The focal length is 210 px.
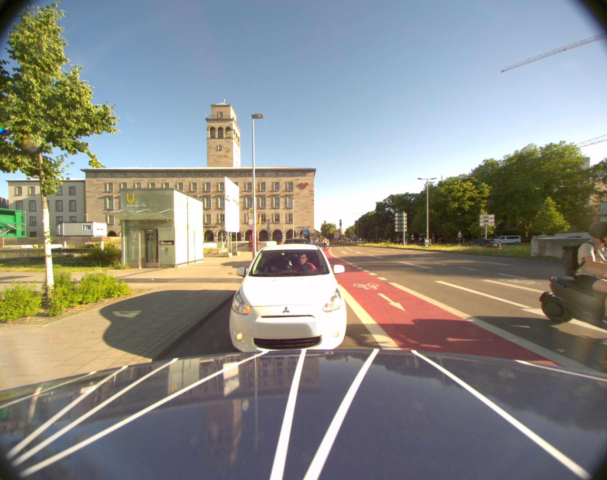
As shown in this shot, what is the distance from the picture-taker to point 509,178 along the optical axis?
57265 mm

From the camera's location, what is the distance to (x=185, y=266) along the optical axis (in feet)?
41.0

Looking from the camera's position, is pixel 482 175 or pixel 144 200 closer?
pixel 144 200

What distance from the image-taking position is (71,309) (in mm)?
4635

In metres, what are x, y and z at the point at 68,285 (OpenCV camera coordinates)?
(-6.40, 1.23, 5.85)

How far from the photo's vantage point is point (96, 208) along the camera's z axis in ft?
182

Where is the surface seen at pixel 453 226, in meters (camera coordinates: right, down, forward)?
(35.49, -3.15, 50.54)

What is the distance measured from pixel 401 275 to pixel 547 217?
31610 millimetres

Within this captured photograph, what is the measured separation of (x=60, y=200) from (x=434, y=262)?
3452 inches

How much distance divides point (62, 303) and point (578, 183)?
280 ft

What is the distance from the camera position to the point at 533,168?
53.1 metres

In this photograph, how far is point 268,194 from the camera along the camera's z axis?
5591 centimetres

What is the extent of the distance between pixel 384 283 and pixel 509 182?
2842 inches

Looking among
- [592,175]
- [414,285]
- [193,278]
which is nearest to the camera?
[414,285]

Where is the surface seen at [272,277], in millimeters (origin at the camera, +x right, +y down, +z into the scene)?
(-686, 823, 4738)

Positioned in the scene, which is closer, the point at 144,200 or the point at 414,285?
the point at 414,285

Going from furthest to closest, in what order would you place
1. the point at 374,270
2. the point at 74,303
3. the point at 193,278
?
the point at 374,270, the point at 193,278, the point at 74,303

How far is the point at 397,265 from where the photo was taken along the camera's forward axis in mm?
12560

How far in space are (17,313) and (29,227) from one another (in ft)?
232

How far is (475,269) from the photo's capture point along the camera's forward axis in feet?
33.8

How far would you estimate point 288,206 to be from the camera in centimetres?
5596

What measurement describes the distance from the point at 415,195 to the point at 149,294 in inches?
3129

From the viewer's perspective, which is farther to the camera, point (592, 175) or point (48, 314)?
point (592, 175)
